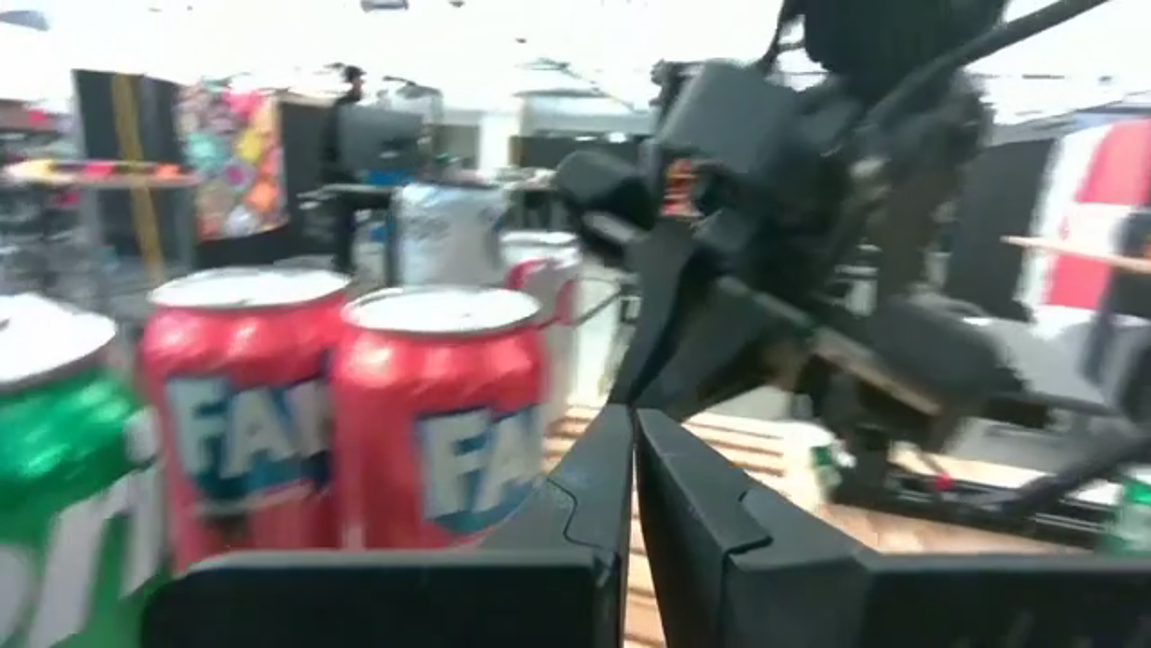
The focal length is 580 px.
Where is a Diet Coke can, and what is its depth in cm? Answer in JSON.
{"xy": [542, 252], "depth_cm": 36.2}
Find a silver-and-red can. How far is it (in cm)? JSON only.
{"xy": [437, 362], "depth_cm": 15.1}
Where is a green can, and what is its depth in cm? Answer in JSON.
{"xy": [81, 488], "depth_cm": 10.7}
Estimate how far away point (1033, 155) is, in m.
3.77
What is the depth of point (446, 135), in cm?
493.1
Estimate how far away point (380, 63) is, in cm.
485.6
